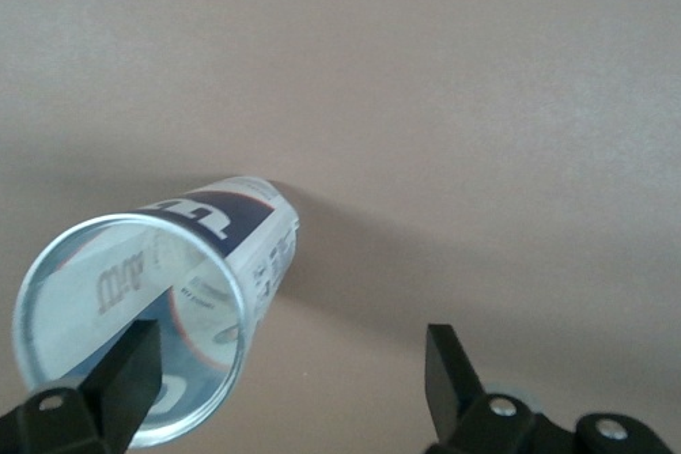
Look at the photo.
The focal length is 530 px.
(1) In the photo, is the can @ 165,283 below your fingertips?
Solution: No.
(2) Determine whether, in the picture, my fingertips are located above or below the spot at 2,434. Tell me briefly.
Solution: In the picture, the fingertips are above the spot at 2,434.
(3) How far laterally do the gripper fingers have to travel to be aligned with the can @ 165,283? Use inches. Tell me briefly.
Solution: Probably 2.9 inches to the left.
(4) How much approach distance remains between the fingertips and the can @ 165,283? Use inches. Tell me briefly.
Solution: The can @ 165,283: 4.1 inches.
